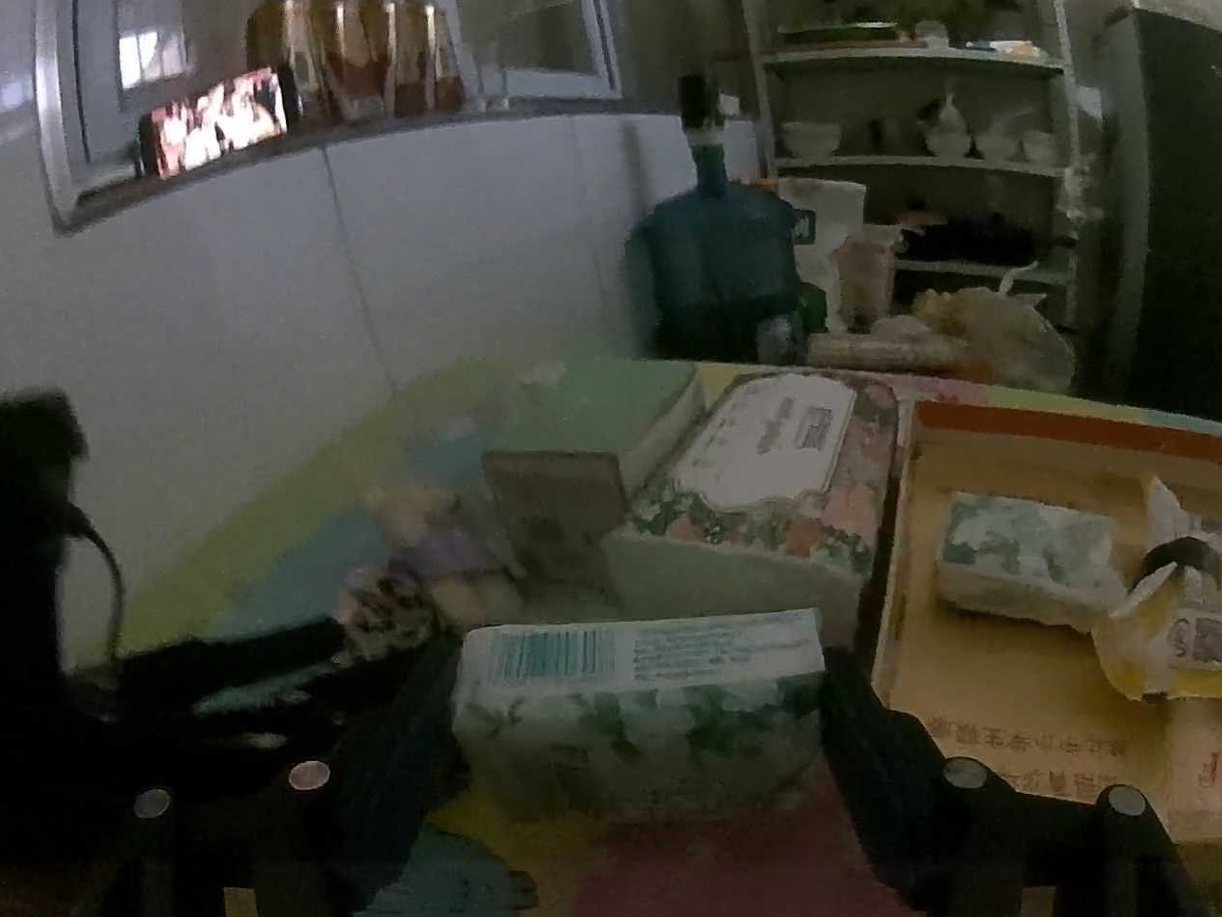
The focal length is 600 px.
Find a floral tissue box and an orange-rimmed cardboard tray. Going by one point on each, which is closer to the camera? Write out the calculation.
Floral tissue box: pixel (772, 466), depth: about 20.1 cm
Orange-rimmed cardboard tray: pixel (1118, 432), depth: about 23.3 cm
Comparison: 20.1 < 23.3
Closer: floral tissue box
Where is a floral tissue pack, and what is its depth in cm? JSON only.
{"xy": [637, 706], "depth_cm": 10.3}
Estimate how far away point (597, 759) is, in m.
0.107
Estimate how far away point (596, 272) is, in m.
0.856
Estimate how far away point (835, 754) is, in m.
0.095
